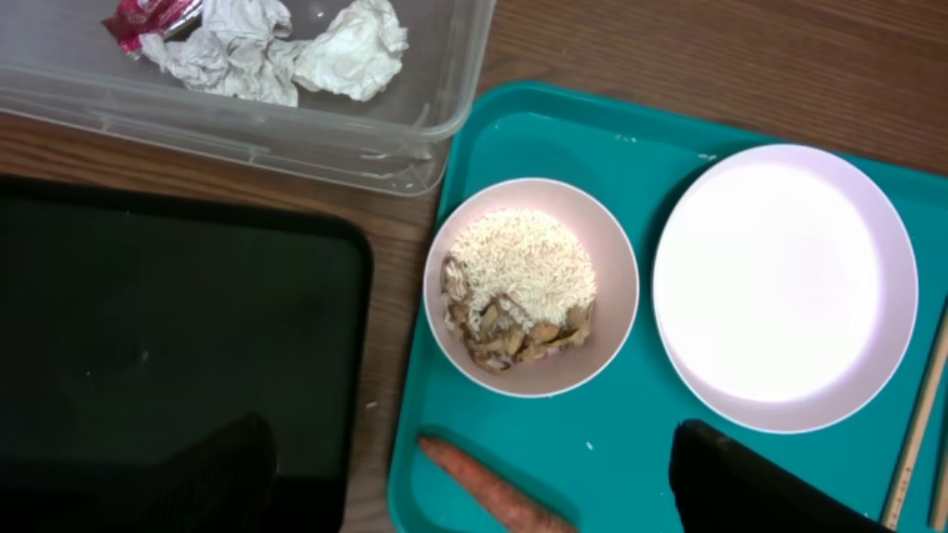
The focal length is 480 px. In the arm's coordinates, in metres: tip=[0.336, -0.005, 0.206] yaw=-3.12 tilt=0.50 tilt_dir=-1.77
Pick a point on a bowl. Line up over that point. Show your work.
Bowl: pixel (541, 378)
Where the gripper would land: (436, 339)
Error right in the picture ≈ 0.061 m
Error up in the picture ≈ -0.023 m
Picture right, in the arm's axes = (cos(yaw), sin(yaw)) = (cos(-3.12), sin(-3.12)) = (-1.000, -0.022)
Picture up, in the arm's axes = (-sin(yaw), cos(yaw)) = (0.022, -1.000)
Move = error right · picture right + error up · picture up = 0.061 · (-1.000, -0.022) + (-0.023) · (0.022, -1.000) = (-0.062, 0.022) m
Goal = tip + move = (0.336, -0.005) + (-0.062, 0.022) = (0.274, 0.017) m
Length of the move = √((-0.062)² + 0.022²) = 0.066 m
Lined up before moving (within 0.02 m)? 0.066 ≥ 0.02, so no
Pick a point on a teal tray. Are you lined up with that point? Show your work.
Teal tray: pixel (619, 148)
Where the gripper would land: (436, 339)
Error right in the picture ≈ 0.122 m
Error up in the picture ≈ 0.120 m
Picture right, in the arm's axes = (cos(yaw), sin(yaw)) = (cos(-3.12), sin(-3.12)) = (-1.000, -0.022)
Picture up, in the arm's axes = (-sin(yaw), cos(yaw)) = (0.022, -1.000)
Move = error right · picture right + error up · picture up = 0.122 · (-1.000, -0.022) + 0.120 · (0.022, -1.000) = (-0.119, -0.123) m
Goal = tip + move = (0.336, -0.005) + (-0.119, -0.123) = (0.217, -0.128) m
Length of the move = √((-0.119)² + (-0.123)²) = 0.171 m
Lined up (within 0.02 m)? 0.171 ≥ 0.02, so no
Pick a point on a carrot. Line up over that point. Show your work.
Carrot: pixel (439, 450)
Where the gripper would land: (436, 339)
Error right in the picture ≈ 0.003 m
Error up in the picture ≈ -0.072 m
Picture right, in the arm's axes = (cos(yaw), sin(yaw)) = (cos(-3.12), sin(-3.12)) = (-1.000, -0.022)
Picture up, in the arm's axes = (-sin(yaw), cos(yaw)) = (0.022, -1.000)
Move = error right · picture right + error up · picture up = 0.003 · (-1.000, -0.022) + (-0.072) · (0.022, -1.000) = (-0.005, 0.072) m
Goal = tip + move = (0.336, -0.005) + (-0.005, 0.072) = (0.331, 0.067) m
Length of the move = √((-0.005)² + 0.072²) = 0.072 m
Lined up before moving (within 0.02 m)? 0.072 ≥ 0.02, so no
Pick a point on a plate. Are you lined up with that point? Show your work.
Plate: pixel (785, 283)
Where the gripper would land: (436, 339)
Error right in the picture ≈ 0.241 m
Error up in the picture ≈ 0.032 m
Picture right, in the arm's axes = (cos(yaw), sin(yaw)) = (cos(-3.12), sin(-3.12)) = (-1.000, -0.022)
Picture up, in the arm's axes = (-sin(yaw), cos(yaw)) = (0.022, -1.000)
Move = error right · picture right + error up · picture up = 0.241 · (-1.000, -0.022) + 0.032 · (0.022, -1.000) = (-0.240, -0.037) m
Goal = tip + move = (0.336, -0.005) + (-0.240, -0.037) = (0.096, -0.042) m
Length of the move = √((-0.240)² + (-0.037)²) = 0.243 m
Lined up (within 0.02 m)? 0.243 ≥ 0.02, so no
